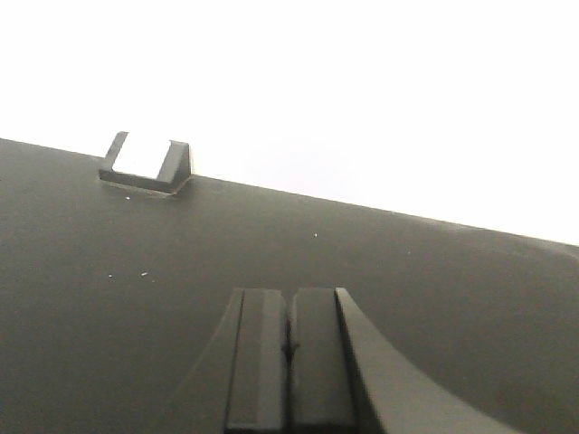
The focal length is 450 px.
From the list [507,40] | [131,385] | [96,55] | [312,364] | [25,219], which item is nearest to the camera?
[312,364]

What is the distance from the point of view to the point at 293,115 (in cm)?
79.3

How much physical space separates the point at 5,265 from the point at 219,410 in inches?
26.48

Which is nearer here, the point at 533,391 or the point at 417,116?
the point at 533,391

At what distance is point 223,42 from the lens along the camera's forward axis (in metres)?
0.753

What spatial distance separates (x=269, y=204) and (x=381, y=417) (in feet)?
2.510

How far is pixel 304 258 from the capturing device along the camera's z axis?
0.662 meters

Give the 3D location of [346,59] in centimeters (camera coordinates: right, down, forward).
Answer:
(9.1, -23.0, 72.1)

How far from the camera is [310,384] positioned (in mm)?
86

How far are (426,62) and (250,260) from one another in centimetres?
40.8

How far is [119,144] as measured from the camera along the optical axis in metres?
0.874

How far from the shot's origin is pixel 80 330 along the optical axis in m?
0.522

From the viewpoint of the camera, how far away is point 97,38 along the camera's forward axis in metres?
0.798

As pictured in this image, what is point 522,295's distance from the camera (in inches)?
25.16

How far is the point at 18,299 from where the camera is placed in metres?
0.569

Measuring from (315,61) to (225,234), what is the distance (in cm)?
32.0

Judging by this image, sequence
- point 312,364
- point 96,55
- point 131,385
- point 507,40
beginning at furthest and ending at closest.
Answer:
point 96,55
point 507,40
point 131,385
point 312,364

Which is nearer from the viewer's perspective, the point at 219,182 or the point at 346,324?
the point at 346,324

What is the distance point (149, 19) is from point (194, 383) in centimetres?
79.0

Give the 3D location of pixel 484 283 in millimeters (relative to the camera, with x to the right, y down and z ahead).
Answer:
(281, 118, 654)

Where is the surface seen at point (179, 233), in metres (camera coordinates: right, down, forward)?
(-0.178, 0.051, 0.724)

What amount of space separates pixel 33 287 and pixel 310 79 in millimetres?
514

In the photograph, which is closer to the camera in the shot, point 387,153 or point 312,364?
point 312,364
